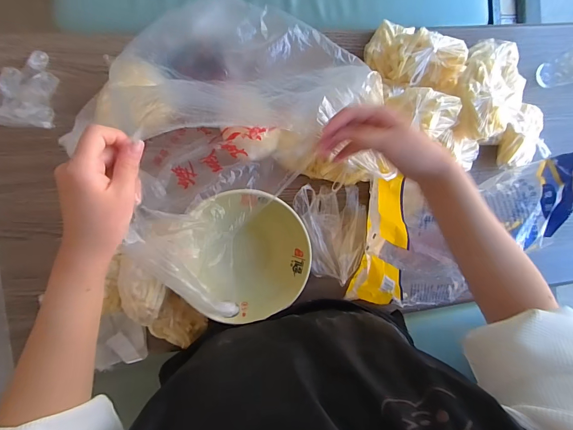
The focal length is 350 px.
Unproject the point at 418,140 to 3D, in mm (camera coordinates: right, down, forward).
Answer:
(130, -72, 329)

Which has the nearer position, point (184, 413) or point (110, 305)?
point (184, 413)

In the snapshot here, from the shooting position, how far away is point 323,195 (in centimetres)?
66.4

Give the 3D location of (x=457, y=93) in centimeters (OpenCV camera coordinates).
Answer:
(28.8, -20.3, 55.5)

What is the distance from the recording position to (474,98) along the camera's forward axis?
0.54 m

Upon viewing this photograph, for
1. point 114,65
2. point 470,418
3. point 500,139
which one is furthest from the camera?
point 500,139

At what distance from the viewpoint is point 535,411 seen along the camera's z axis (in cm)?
21.8

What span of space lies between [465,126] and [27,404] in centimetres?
66.9

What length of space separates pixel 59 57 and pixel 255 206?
44.1cm

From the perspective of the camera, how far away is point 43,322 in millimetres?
338

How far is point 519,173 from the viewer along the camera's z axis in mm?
544

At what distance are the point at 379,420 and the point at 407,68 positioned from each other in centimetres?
56.1

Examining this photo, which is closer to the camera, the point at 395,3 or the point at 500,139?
the point at 500,139

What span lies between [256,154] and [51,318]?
0.38 meters

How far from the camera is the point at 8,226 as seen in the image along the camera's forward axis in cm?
65.5

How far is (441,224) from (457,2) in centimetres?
95.0

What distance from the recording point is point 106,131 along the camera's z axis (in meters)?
0.32

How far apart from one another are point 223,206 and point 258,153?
0.407 feet

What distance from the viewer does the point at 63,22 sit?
0.90 metres

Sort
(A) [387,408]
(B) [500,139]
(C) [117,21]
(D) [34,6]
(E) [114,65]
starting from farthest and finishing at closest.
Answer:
(D) [34,6] > (C) [117,21] > (B) [500,139] > (E) [114,65] > (A) [387,408]

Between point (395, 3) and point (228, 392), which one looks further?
point (395, 3)

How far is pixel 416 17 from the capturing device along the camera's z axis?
0.98 m

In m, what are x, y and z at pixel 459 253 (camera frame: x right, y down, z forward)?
(0.198, 0.043, 0.378)
